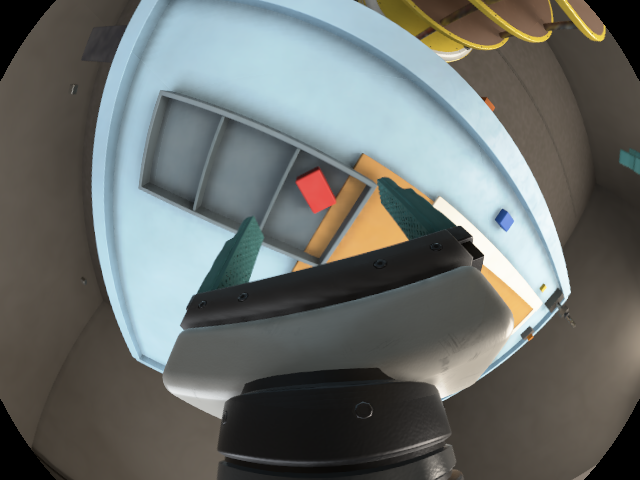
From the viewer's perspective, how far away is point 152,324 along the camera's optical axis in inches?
21.45

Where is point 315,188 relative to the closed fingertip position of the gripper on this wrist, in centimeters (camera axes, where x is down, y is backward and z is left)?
(-4.9, -12.6, 0.4)

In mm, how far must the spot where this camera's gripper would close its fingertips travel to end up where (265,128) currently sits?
165

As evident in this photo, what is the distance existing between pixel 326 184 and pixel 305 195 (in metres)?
0.035

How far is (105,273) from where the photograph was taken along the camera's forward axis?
1.270ft

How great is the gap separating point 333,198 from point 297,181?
0.196 feet

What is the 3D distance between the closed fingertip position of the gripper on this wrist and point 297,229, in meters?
0.195

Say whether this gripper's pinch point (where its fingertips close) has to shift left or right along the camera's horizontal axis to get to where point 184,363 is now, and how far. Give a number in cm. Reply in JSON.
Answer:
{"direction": "left", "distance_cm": 4.1}

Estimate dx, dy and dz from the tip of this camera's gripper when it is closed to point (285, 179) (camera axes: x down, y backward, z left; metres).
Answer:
(-0.069, -0.144, 0.052)

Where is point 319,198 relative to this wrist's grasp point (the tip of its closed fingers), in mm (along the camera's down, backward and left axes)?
(-35, -134, -1)

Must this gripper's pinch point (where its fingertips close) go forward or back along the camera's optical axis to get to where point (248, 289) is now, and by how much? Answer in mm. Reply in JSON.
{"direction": "back", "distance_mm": 106}

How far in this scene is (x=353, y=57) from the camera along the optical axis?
0.776 ft

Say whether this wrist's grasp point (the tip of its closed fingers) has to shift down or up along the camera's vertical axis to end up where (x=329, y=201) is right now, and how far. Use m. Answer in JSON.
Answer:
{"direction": "up", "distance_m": 0.031}

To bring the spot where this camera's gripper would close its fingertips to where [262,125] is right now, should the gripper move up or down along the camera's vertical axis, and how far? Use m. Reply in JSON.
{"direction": "up", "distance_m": 0.131}

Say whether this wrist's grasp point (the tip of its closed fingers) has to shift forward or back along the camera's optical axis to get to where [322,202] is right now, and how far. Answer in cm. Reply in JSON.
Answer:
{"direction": "forward", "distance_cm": 13.7}

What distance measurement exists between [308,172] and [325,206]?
2.27 inches

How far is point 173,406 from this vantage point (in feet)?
4.313

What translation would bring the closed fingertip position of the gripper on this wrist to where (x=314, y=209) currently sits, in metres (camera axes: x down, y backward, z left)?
(-0.020, -0.143, 0.006)

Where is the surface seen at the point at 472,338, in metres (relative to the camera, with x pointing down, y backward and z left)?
(0.022, -0.037, -0.035)

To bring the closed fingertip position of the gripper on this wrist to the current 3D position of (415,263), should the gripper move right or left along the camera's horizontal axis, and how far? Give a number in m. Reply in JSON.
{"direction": "right", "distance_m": 0.032}
